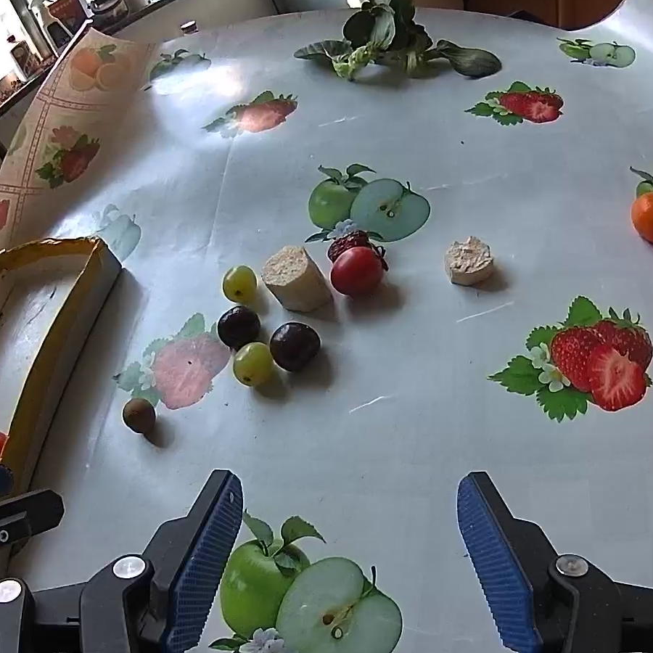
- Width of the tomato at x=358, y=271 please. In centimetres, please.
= 3.3
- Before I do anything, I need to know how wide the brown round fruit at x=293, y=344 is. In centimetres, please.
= 2.8
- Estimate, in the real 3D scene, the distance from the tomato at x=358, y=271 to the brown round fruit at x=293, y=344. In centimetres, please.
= 6.1
